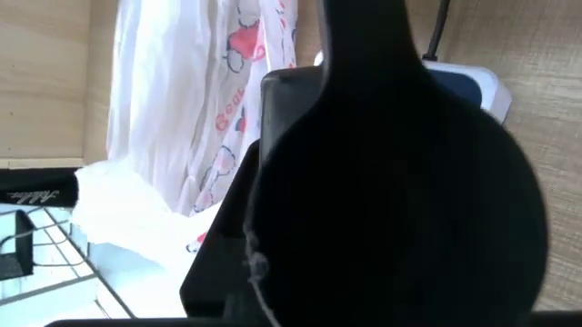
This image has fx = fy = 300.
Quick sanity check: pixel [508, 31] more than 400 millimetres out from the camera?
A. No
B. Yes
A
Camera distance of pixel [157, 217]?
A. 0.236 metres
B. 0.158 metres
A
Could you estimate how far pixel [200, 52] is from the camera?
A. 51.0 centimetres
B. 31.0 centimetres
B
